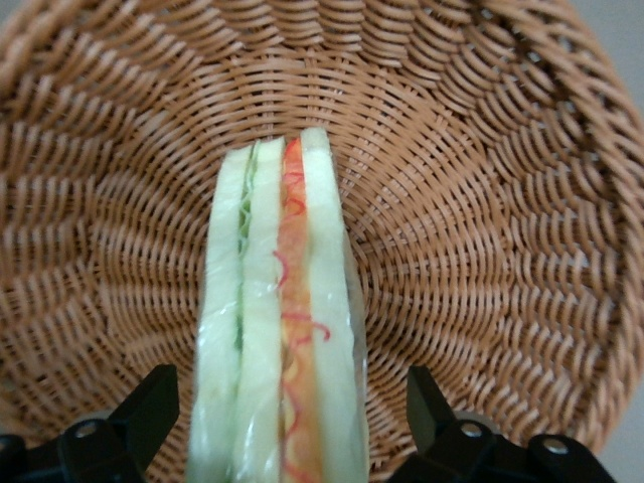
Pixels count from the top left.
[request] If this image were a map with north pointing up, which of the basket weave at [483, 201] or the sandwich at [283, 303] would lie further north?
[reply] the basket weave
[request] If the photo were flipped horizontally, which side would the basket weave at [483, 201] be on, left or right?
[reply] left
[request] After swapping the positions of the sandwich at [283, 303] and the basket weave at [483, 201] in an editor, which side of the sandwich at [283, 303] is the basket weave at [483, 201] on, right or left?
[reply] left
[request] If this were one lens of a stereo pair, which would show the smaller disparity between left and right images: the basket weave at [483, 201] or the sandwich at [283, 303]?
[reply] the basket weave
